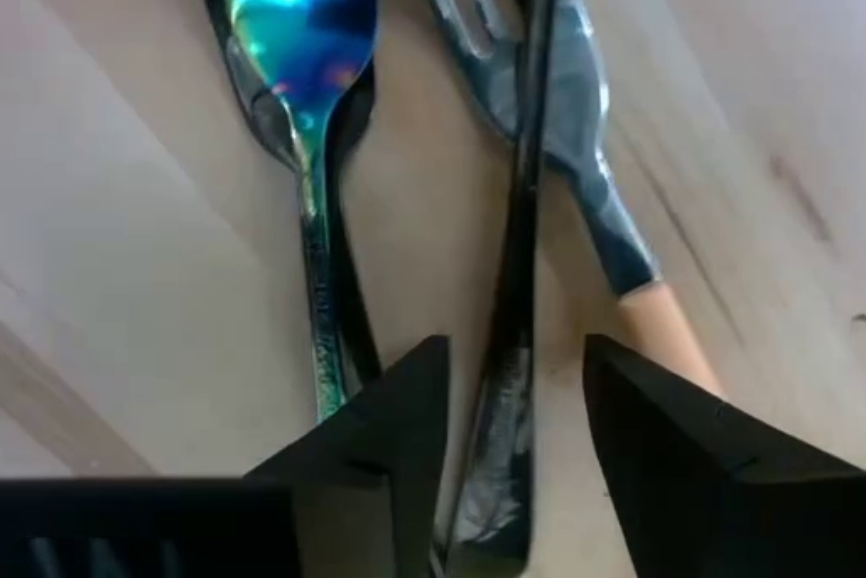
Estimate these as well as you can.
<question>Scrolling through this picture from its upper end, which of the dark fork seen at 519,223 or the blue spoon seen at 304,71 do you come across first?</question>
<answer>the blue spoon</answer>
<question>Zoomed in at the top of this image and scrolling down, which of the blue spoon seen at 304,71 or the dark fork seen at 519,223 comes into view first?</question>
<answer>the blue spoon</answer>
